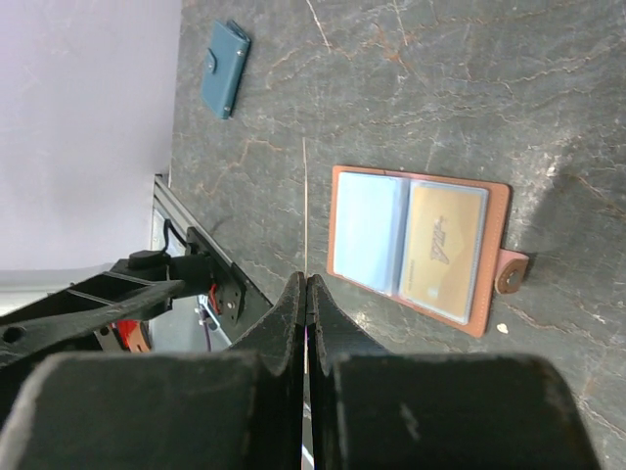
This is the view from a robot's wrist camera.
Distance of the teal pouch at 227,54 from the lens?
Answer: 473 mm
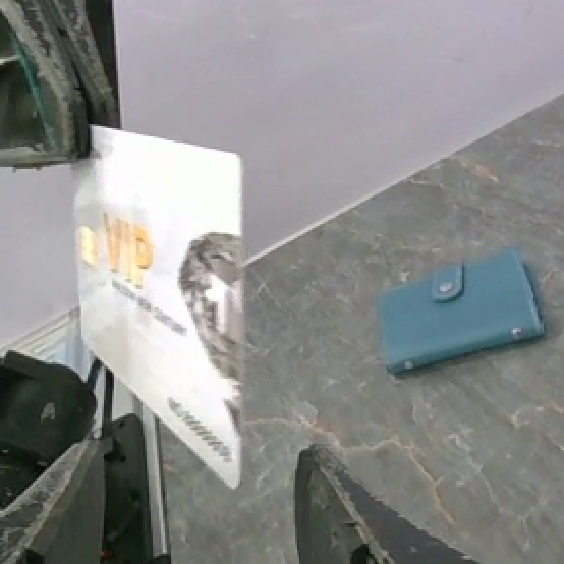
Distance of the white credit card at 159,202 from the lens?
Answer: 142 mm
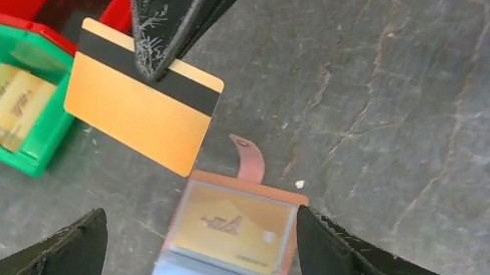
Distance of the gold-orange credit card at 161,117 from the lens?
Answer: 200 mm
